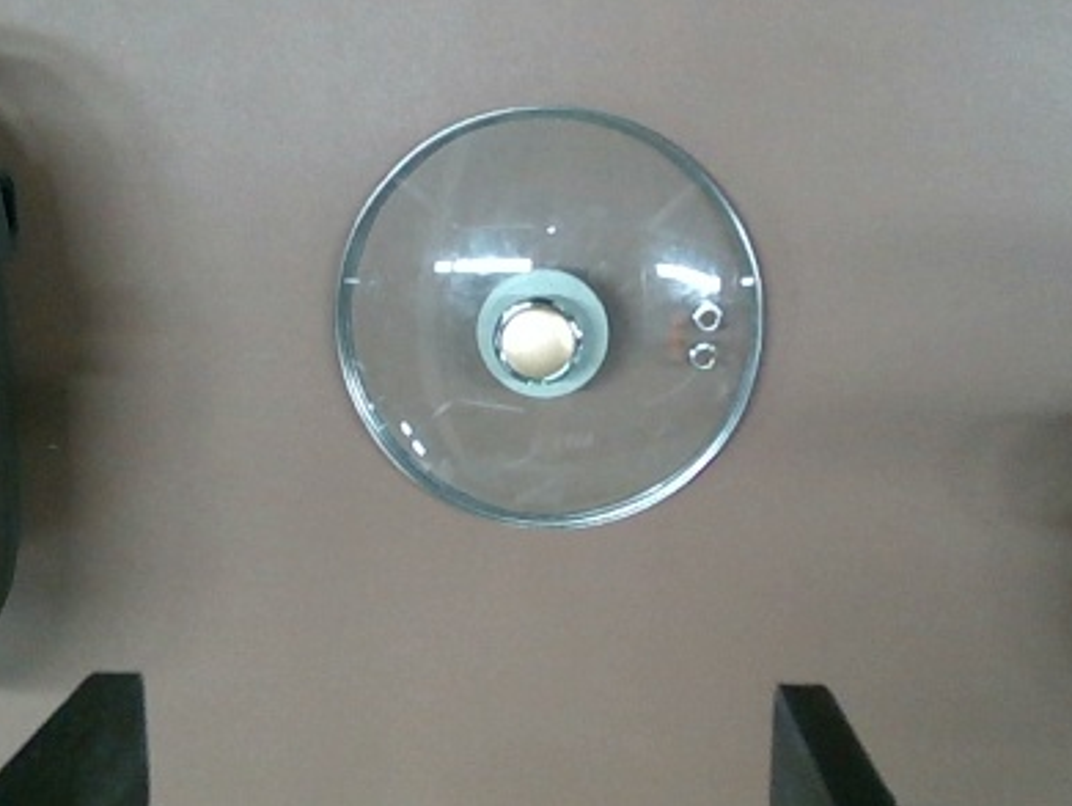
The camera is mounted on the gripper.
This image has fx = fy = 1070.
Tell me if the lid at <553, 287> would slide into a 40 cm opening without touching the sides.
yep
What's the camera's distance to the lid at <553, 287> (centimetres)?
55.7
